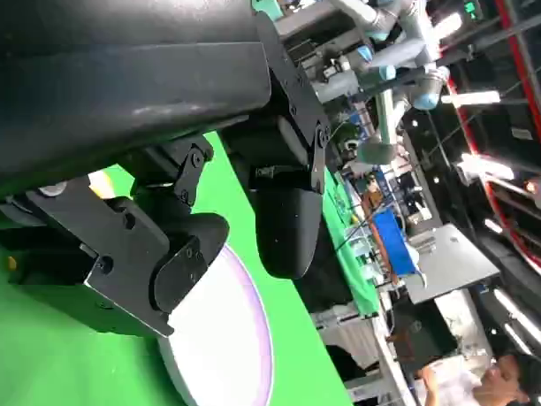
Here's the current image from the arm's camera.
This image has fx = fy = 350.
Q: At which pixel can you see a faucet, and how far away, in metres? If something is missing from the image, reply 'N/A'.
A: N/A
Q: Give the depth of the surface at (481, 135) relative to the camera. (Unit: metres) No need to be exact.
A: 5.3
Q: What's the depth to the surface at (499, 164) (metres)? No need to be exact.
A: 4.8
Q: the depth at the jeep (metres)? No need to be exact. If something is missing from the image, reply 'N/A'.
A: N/A
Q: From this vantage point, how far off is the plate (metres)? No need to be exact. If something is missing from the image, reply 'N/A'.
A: 0.4
